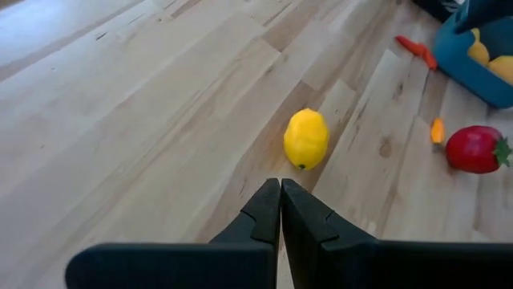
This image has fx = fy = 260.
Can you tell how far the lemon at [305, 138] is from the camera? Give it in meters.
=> 0.267 meters
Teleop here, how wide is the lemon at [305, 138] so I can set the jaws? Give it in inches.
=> 1.9 inches
